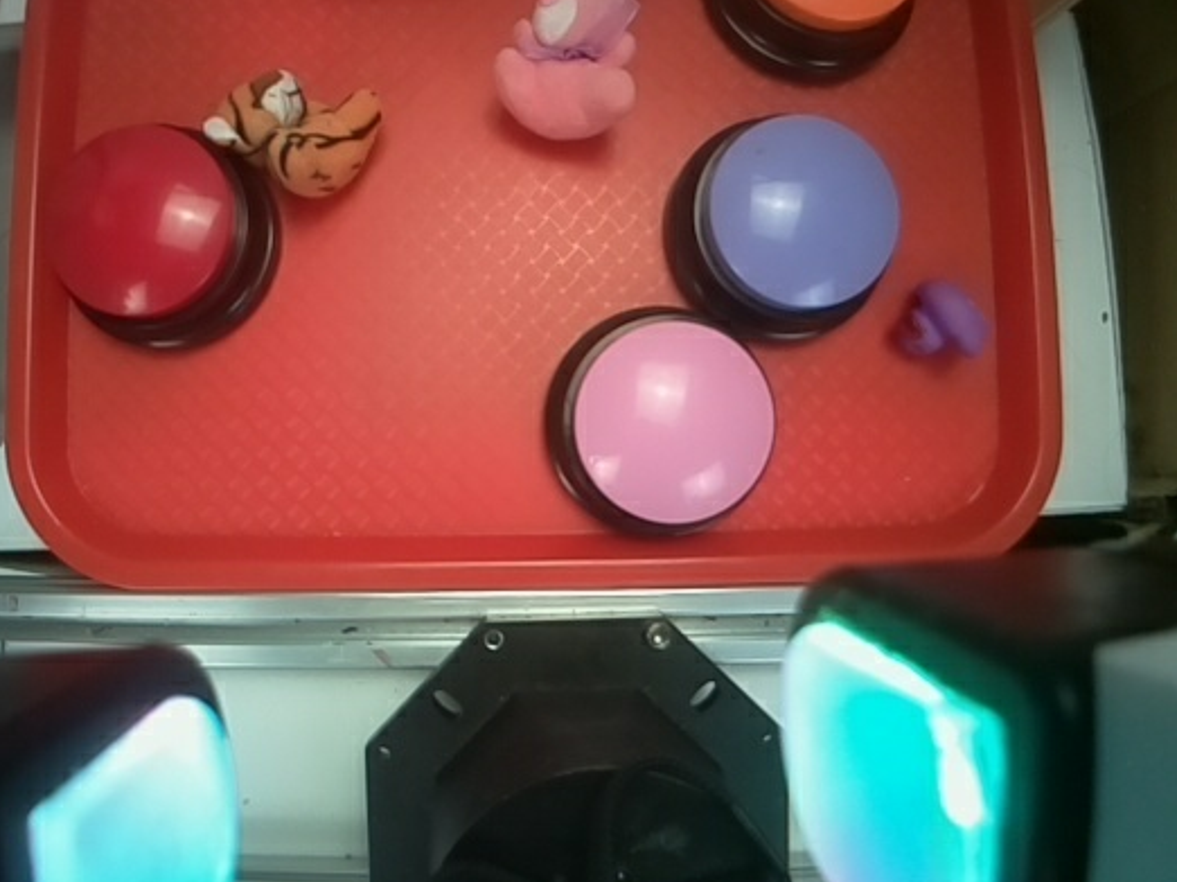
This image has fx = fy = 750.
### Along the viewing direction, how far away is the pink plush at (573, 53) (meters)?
Roughly 0.277m

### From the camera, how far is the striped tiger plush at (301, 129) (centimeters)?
Roughly 27.7cm

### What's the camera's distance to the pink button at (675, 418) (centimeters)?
Roughly 26.5cm

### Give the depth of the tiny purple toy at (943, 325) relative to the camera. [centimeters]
Roughly 27.6cm

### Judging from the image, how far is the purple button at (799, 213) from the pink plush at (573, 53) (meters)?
Roughly 0.103m

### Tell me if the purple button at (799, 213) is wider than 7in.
No

